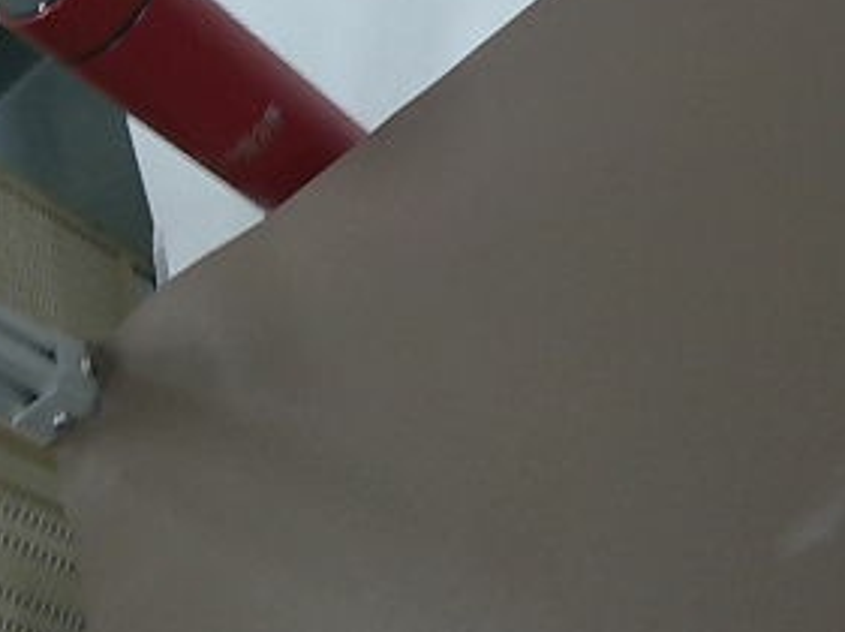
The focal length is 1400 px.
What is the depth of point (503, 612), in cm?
44.6
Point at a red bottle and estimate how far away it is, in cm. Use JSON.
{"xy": [172, 64], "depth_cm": 55.7}
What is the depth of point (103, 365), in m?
0.639
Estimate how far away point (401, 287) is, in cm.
55.6
